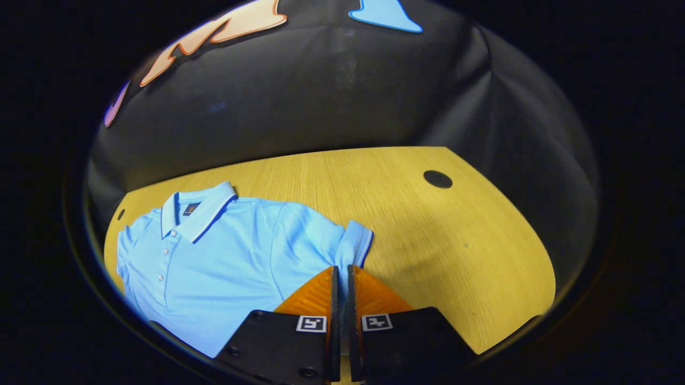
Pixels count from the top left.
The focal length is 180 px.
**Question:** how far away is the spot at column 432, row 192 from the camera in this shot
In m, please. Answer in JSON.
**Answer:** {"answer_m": 0.227}

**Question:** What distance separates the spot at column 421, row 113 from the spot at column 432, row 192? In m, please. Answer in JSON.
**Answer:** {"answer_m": 0.239}

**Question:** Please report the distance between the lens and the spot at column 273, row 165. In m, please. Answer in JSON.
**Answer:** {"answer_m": 0.292}

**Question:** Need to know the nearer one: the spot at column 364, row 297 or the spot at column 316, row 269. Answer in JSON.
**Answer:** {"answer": "spot at column 364, row 297"}

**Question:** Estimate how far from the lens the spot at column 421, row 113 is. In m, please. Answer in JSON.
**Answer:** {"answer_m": 0.322}

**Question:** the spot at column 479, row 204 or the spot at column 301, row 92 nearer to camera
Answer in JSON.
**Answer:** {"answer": "spot at column 479, row 204"}

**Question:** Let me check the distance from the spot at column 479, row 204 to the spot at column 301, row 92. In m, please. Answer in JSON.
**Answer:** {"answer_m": 0.358}

